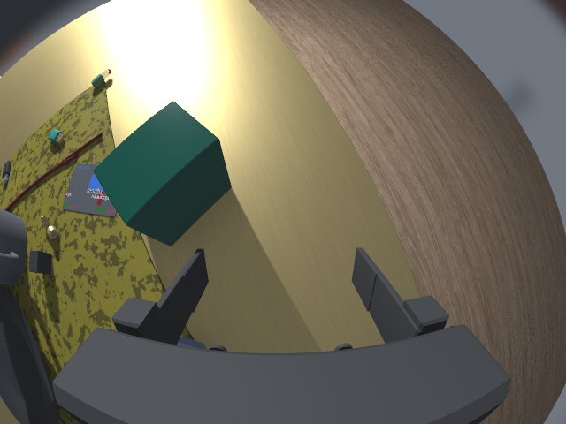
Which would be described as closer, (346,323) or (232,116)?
(346,323)

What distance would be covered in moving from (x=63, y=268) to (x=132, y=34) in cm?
41.4

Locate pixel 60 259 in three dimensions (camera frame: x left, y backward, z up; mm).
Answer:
(229, -151, -49)

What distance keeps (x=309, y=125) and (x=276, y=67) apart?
0.344 feet

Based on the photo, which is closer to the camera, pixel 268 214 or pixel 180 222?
pixel 180 222

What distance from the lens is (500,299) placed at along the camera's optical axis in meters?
1.110

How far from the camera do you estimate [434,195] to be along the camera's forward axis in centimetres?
128.8

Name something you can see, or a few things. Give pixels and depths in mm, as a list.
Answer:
- bolt (50, 230): 147 mm
- block (165, 175): 115 mm
- plug (56, 136): 180 mm
- card (87, 193): 174 mm

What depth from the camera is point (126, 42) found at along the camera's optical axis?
26.0cm

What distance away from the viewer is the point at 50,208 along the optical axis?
163 millimetres

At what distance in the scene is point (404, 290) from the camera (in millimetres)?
182

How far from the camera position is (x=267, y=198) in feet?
0.641

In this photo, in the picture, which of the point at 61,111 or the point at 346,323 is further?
the point at 61,111

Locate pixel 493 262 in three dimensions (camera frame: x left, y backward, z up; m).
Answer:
(-1.632, -1.194, -0.394)

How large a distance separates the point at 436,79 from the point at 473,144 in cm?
85.5

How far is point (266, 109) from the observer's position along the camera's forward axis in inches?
8.89

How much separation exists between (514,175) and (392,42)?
6.639ft

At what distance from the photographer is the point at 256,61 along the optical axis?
0.825ft
